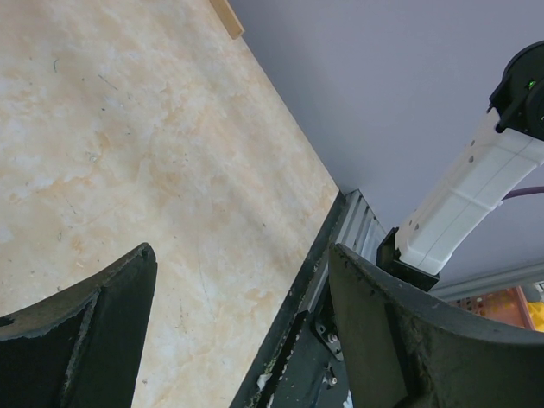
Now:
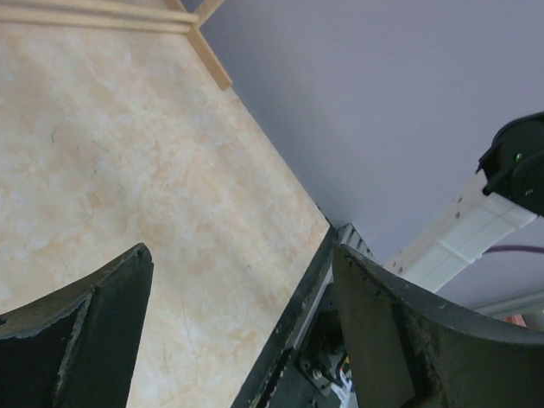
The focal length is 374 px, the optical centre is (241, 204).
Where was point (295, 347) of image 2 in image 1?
[310, 310]
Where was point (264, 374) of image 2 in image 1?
[279, 338]
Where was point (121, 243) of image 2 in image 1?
[133, 189]
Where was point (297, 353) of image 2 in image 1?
[312, 317]
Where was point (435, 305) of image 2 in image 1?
on the gripper
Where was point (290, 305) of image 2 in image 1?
[303, 268]
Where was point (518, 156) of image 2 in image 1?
moved
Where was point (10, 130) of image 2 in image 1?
[6, 51]
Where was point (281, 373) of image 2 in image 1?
[297, 336]
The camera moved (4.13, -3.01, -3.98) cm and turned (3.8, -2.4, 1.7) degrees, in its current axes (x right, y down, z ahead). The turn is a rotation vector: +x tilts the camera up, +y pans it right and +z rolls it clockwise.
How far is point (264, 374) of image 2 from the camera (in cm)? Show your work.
In image 1: (279, 338)
Lens distortion: small
Without the rotation = (279, 338) rotated by (-3.8, 2.4, -1.7) degrees = (301, 366)
Parallax in x = 301 - 264 = 37 px
Pixels from centre = 301 - 241 = 60 px
Depth = (focal length * move right - pixels from centre * move ahead) / parallax = (374 * 4.13 - 60 * (-3.98)) / 37 = (1544.62 - (-238.8)) / 37 = 1783.42 / 37 = 48.2 cm
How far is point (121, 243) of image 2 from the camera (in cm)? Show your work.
In image 1: (133, 189)
Lens distortion: small
Without the rotation = (133, 189) rotated by (-3.8, 2.4, -1.7) degrees = (150, 217)
Parallax in x = 150 - 121 = 29 px
Pixels from centre = 150 - 241 = -91 px
Depth = (focal length * move right - pixels from centre * move ahead) / parallax = (374 * 4.13 - (-91) * (-3.98)) / 29 = (1544.62 - 362.18) / 29 = 1182.44 / 29 = 40.8 cm
